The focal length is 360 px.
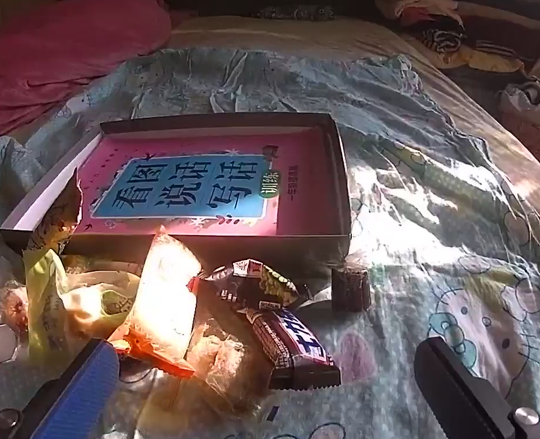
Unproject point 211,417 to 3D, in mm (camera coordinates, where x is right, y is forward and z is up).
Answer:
(-33, 178, -112)

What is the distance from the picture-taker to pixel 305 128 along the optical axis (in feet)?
1.382

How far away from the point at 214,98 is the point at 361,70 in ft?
1.040

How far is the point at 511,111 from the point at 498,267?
1313 millimetres

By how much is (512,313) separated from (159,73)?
2.431 ft

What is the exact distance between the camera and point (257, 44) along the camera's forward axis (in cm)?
97.6

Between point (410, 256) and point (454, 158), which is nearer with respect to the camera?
point (410, 256)

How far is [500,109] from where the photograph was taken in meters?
1.259

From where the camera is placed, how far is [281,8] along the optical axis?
167.4 centimetres

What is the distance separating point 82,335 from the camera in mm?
178

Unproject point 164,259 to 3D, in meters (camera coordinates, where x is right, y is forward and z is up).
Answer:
(-0.064, 0.210, -0.024)

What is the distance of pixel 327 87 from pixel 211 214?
15.99 inches

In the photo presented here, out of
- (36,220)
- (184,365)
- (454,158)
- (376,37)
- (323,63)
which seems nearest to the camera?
(184,365)

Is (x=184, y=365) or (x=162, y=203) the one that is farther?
(x=162, y=203)

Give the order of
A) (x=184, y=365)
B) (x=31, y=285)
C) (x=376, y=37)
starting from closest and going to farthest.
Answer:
(x=184, y=365) → (x=31, y=285) → (x=376, y=37)

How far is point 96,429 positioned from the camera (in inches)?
6.58

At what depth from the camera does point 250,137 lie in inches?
16.78

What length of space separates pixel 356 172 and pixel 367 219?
7.4 cm

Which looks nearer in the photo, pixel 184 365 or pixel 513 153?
pixel 184 365

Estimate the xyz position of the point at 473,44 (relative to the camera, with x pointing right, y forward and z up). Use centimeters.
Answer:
(97.0, 136.2, 84.8)

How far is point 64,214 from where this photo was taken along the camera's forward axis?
8.22 inches

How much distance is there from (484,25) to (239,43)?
4.055ft

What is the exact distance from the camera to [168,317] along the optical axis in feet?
0.592
